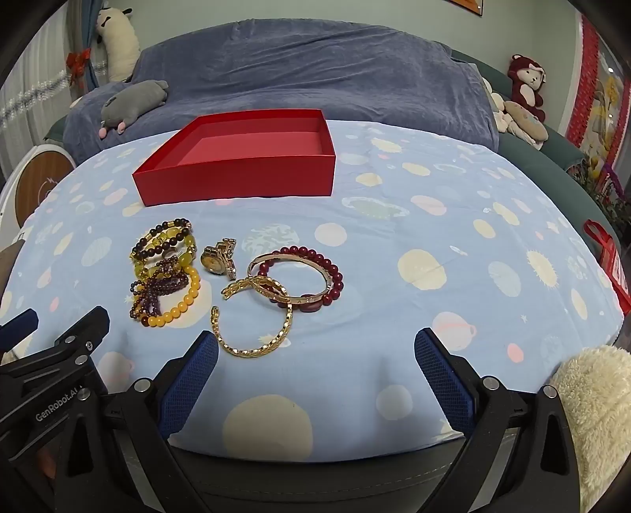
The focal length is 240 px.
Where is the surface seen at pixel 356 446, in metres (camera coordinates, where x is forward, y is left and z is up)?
(0.110, -0.022, -0.103)

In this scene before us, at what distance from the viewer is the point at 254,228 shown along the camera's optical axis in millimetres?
226

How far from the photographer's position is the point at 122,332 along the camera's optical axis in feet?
0.47

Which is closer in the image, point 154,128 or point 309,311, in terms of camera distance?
point 309,311

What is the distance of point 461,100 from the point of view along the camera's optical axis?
3.026 ft

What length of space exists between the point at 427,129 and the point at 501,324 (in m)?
1.00

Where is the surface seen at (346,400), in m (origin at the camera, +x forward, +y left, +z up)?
(0.130, -0.018, -0.080)

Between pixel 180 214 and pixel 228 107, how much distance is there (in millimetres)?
832

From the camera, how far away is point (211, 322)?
15.7 cm

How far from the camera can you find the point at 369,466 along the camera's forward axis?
0.336 feet

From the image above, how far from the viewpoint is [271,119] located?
39.2cm

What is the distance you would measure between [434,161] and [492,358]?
0.36 m

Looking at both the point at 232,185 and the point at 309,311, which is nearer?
the point at 309,311

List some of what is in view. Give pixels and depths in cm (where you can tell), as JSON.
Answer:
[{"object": "red monkey plush", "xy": [529, 85]}, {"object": "white fluffy cushion", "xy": [595, 402]}, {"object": "open gold cuff", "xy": [254, 336], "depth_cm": 15.5}, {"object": "gold watch", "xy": [217, 259], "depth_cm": 17.9}]

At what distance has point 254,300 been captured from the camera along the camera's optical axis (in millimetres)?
174

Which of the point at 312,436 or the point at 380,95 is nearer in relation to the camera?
the point at 312,436

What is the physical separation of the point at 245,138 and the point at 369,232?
12.26 inches

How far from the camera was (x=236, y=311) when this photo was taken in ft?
0.55
